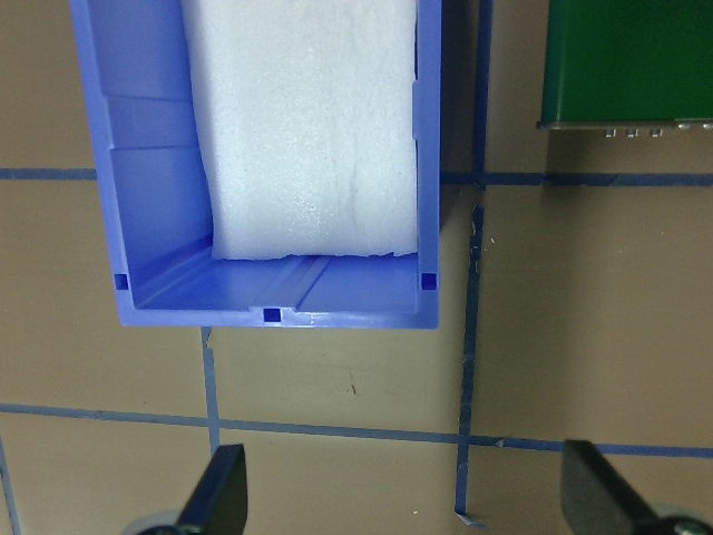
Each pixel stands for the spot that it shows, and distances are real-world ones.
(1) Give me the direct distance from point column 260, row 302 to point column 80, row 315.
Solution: 26.0 cm
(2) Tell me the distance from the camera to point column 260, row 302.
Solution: 32.4 cm
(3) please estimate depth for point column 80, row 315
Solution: 48.7 cm
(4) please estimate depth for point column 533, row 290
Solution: 43.2 cm
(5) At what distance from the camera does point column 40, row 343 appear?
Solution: 50.0 cm
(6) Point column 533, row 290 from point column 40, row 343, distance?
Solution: 46.3 cm
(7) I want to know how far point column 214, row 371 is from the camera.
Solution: 48.7 cm
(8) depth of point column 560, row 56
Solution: 32.3 cm
